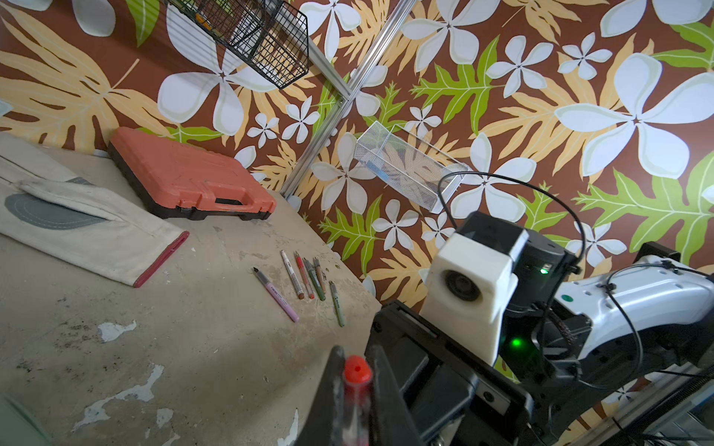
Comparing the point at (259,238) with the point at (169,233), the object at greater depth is the point at (259,238).
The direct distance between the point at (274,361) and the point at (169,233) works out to twenty-four centimetres.
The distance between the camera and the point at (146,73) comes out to forty-four centimetres.
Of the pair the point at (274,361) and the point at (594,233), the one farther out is the point at (594,233).
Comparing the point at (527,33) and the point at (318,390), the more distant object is the point at (527,33).
